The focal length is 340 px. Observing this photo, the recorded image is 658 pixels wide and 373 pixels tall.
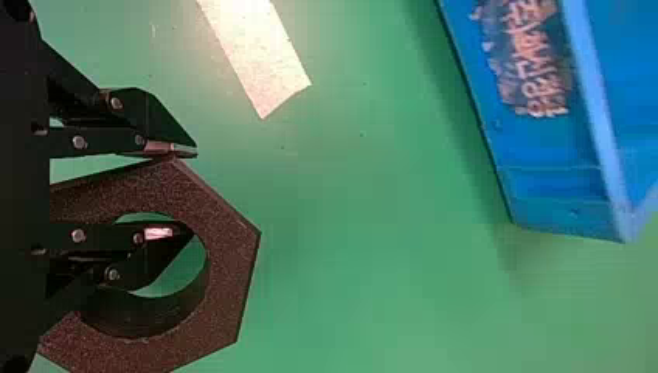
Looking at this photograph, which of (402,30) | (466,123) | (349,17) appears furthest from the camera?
(466,123)

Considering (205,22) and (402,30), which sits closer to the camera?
(205,22)

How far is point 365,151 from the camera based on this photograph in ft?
0.928

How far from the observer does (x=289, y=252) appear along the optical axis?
255 mm

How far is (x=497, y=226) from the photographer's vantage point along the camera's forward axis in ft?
1.189

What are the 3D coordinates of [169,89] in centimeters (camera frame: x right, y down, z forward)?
(-10.3, -6.4, 21.3)

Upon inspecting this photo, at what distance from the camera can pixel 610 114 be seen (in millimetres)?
415

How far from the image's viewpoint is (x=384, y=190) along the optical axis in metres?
0.293

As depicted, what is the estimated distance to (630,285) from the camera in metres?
0.504

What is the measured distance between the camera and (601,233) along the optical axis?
0.291 meters

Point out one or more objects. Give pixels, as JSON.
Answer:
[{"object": "black hexagonal nut", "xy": [232, 272]}]

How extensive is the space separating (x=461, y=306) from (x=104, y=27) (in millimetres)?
375

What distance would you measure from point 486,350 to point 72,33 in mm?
449

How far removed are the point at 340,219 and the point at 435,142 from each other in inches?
4.82

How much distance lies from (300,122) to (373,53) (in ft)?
0.298

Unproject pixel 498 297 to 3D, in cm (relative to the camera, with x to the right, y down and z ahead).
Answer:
(18.6, 12.0, 36.9)

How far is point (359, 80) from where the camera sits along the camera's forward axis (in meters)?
0.278

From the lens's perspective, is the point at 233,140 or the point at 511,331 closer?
the point at 233,140
